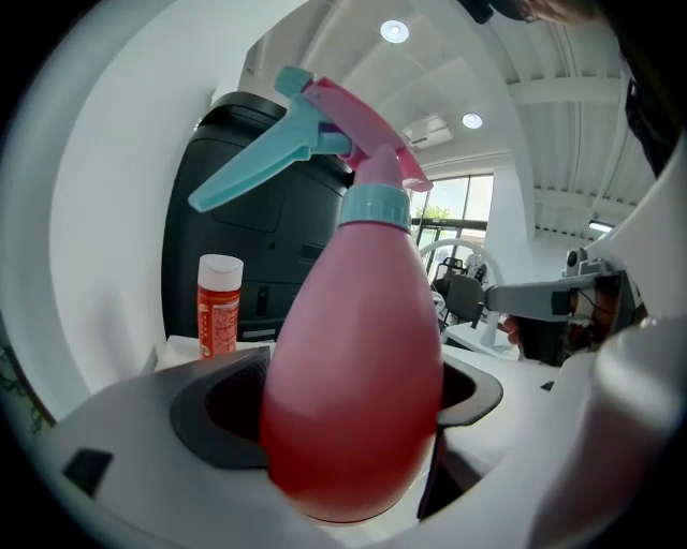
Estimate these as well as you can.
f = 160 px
<question>Please compute the straight-line distance between the spot at pixel (437, 199) and the spot at pixel (261, 305).
A) 31.81 m
B) 14.50 m
C) 69.79 m
D) 6.61 m</question>
<answer>D</answer>
<question>Estimate depth: the spot at pixel (470, 210).
A) 6.67 m
B) 17.38 m
C) 4.13 m
D) 10.77 m</question>
<answer>C</answer>
<question>Estimate how far the spot at pixel (463, 181) lies from the spot at pixel (450, 162) in the physical scene.
A) 0.79 m
B) 0.44 m
C) 0.24 m
D) 1.43 m</question>
<answer>A</answer>
